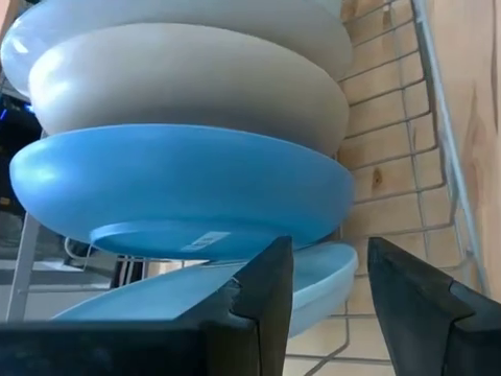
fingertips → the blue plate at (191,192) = 67 mm
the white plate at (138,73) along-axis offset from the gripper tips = 55 mm
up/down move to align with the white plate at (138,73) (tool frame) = up 54 mm
